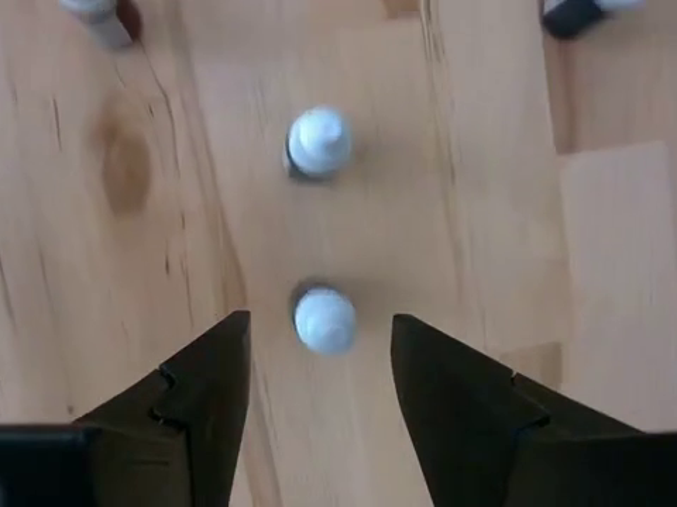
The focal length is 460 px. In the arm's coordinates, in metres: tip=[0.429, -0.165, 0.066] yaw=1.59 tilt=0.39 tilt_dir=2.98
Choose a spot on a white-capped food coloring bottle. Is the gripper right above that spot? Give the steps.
White-capped food coloring bottle: at (323, 320)
Spot straight below the gripper: (322, 329)
Gap right in the picture ≈ 0.001 m
Gap up in the picture ≈ 0.002 m
Picture right, in the arm's axes = (cos(yaw), sin(yaw)) = (cos(1.59), sin(1.59)) = (-0.019, 1.000)
Picture up, in the arm's axes = (-sin(yaw), cos(yaw)) = (-1.000, -0.019)
Move = gap right * picture right + gap up * picture up = 0.001 * (-0.019, 1.000) + 0.002 * (-1.000, -0.019) = (-0.002, 0.001) m
New position = tip + move = (0.429, -0.165) + (-0.002, 0.001) = (0.427, -0.164) m
Length of the move = sqrt((-0.002)^2 + 0.001^2) = 0.002 m
Lined up (within 0.02 m)? 0.002 < 0.02, so yes
